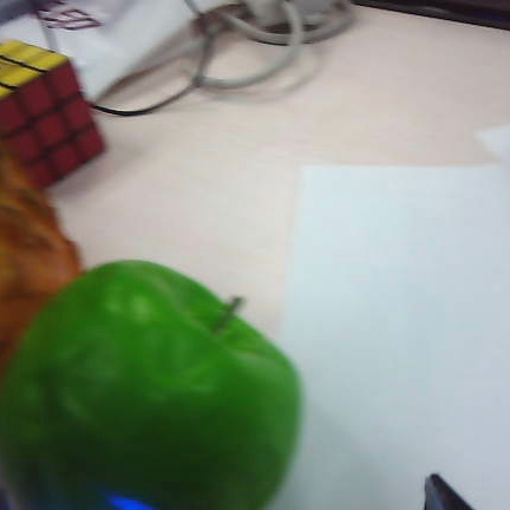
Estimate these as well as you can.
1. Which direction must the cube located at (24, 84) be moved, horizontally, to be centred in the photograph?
Right.
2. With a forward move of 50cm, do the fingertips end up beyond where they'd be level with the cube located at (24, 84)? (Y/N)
Y.
